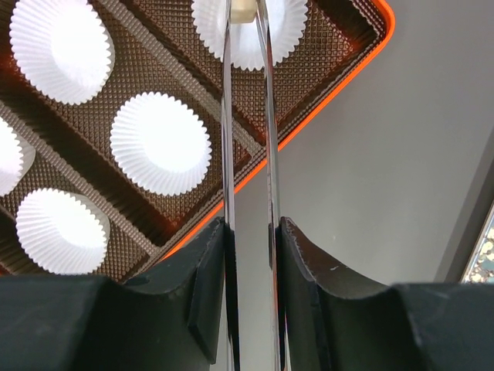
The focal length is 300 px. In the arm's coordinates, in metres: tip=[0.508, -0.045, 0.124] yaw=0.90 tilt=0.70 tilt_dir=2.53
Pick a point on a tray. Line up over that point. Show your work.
Tray: pixel (162, 57)
Going straight down, the gripper lands at: (260, 188)
Offset right in the image ≈ -0.056 m
Offset up in the image ≈ 0.090 m
Image right, in the arm's axes = (cos(yaw), sin(yaw)) = (cos(0.90), sin(0.90)) = (0.622, 0.783)
Image up, in the arm's axes = (-sin(yaw), cos(yaw)) = (-0.783, 0.622)
Move = offset right · image right + offset up · image up = -0.056 · (0.622, 0.783) + 0.090 · (-0.783, 0.622) = (-0.105, 0.012) m
Goal = tip + move = (0.508, -0.045) + (-0.105, 0.012) = (0.403, -0.033) m
Length of the move = √((-0.105)² + 0.012²) = 0.106 m
Lined up before moving (within 0.02 m)? 0.106 ≥ 0.02, so no
